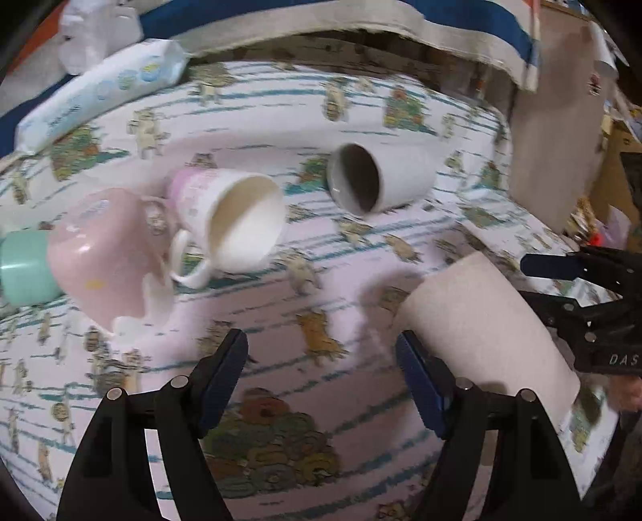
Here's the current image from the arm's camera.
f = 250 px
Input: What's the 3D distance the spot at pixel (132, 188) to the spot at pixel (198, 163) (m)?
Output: About 0.076 m.
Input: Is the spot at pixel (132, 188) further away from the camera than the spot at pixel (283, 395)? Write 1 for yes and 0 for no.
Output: 1
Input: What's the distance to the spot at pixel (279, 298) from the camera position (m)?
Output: About 0.182 m.
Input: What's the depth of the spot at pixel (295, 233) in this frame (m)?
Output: About 0.239 m.
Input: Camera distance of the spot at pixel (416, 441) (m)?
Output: About 0.109 m.
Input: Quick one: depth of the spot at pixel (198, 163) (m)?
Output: About 0.212 m.
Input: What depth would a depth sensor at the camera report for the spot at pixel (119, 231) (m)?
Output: About 0.104 m.
